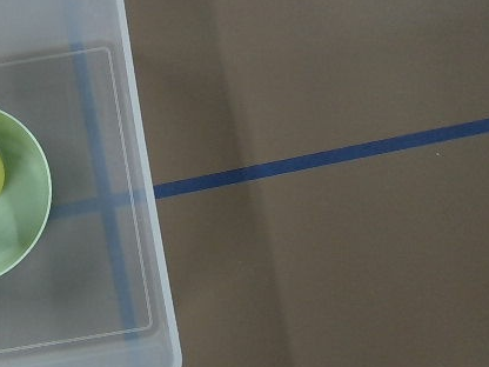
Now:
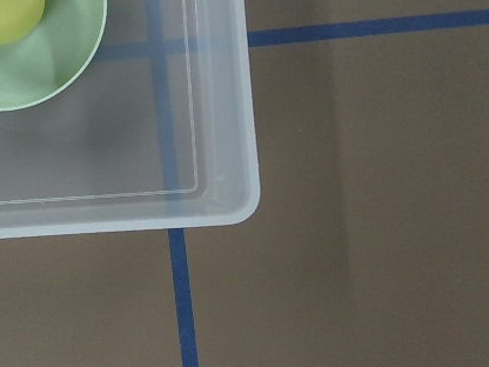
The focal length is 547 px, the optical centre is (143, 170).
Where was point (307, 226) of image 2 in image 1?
[255, 352]
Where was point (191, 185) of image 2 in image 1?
[146, 323]
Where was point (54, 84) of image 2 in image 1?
[19, 245]
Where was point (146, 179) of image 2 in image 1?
[106, 321]
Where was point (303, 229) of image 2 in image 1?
[252, 355]
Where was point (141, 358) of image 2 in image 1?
out of view
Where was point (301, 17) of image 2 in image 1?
[230, 162]
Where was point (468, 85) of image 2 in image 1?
[388, 208]
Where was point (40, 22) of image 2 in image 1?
[2, 192]
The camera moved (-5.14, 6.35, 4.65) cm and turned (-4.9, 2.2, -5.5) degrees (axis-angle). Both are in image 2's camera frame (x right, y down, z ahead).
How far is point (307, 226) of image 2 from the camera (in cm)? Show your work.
In image 1: (255, 352)
Lens distortion: small
Without the rotation = (255, 352) rotated by (4.9, -2.2, 5.5) degrees = (216, 309)
Parallax in x = 216 - 307 = -91 px
Pixels from centre = 216 - 143 = 73 px
Depth = (focal length * move right - pixels from centre * move ahead) / parallax = (547 * (-5.14) - 73 * 4.65) / (-91) = (-2811.58 - 339.45) / (-91) = -3151.03 / (-91) = 34.6 cm
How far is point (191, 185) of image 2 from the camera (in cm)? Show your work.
In image 1: (146, 323)
Lens distortion: small
Without the rotation = (146, 323) rotated by (4.9, -2.2, 5.5) degrees = (113, 272)
Parallax in y = 272 - 185 = 87 px
Pixels from centre = 272 - 170 = 102 px
Depth = (focal length * move down - pixels from centre * move ahead) / parallax = (547 * 6.35 - 102 * 4.65) / 87 = (3473.45 - 474.3) / 87 = 2999.15 / 87 = 34.5 cm
